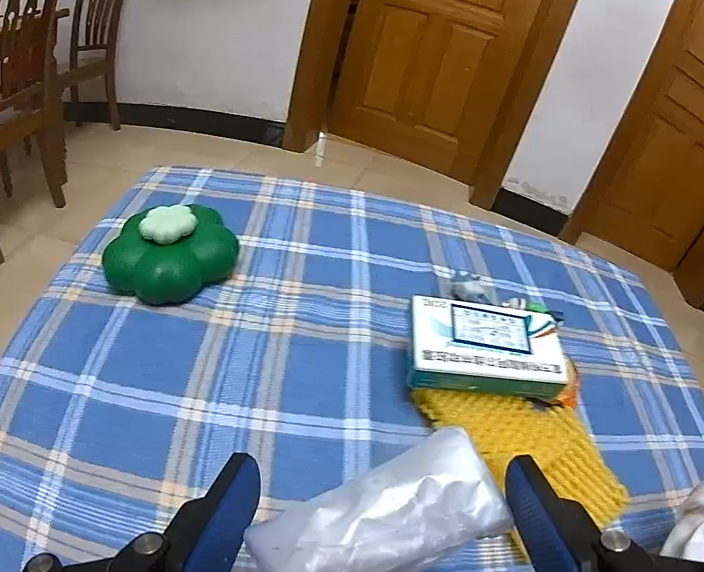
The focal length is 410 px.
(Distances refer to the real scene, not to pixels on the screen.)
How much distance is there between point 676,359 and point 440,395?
294 mm

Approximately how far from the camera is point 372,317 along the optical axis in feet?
0.89

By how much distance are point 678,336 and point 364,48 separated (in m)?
1.98

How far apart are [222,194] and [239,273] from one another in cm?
11.8

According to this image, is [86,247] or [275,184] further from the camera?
[275,184]

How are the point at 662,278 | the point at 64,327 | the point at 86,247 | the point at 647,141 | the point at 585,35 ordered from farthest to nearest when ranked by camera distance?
the point at 662,278, the point at 647,141, the point at 585,35, the point at 86,247, the point at 64,327

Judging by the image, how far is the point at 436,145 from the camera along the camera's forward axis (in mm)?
1906

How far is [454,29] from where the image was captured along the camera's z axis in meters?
1.57

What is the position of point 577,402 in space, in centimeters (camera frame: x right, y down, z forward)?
(15.5, 7.6, 24.4)

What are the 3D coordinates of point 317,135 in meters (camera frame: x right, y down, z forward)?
(-0.182, -0.766, 1.995)

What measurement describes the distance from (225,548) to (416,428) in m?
0.15

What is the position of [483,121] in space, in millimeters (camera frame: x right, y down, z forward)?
(583, -782, 1742)

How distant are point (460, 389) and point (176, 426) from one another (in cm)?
14.8

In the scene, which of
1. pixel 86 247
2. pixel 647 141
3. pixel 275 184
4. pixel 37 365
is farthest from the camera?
pixel 647 141

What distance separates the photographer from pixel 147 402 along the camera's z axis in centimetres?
19.0

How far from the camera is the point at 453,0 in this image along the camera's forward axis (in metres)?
1.49

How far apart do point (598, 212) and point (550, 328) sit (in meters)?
2.00

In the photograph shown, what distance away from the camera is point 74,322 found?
21.9cm

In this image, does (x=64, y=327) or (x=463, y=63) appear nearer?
(x=64, y=327)

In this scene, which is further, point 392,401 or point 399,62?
point 399,62

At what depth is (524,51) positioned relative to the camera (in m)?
1.43

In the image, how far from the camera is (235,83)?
1708 millimetres

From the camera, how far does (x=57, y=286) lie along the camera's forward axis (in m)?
0.24
